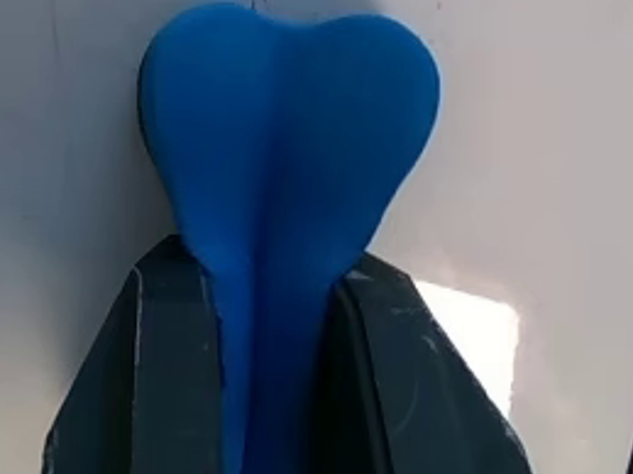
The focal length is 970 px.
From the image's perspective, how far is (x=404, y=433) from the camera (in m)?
0.089

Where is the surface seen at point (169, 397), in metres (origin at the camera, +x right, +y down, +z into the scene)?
(-0.014, 0.015, 0.089)

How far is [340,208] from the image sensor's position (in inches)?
4.44

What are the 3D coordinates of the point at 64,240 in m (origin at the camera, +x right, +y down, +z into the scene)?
(-0.037, 0.001, 0.137)

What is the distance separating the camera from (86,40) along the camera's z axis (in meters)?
0.126

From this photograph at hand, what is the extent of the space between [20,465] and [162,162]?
67mm

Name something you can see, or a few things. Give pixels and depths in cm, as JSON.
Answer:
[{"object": "small bright blue eraser", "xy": [289, 169], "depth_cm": 11.3}]

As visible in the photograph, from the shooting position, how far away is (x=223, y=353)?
114mm

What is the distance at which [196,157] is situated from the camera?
0.365ft

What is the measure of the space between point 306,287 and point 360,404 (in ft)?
0.076

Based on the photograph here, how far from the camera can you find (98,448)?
86 millimetres

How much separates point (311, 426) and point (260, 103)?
38 millimetres

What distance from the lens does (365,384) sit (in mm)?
95

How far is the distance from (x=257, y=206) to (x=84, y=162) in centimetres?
3.3

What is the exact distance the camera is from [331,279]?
4.48 inches
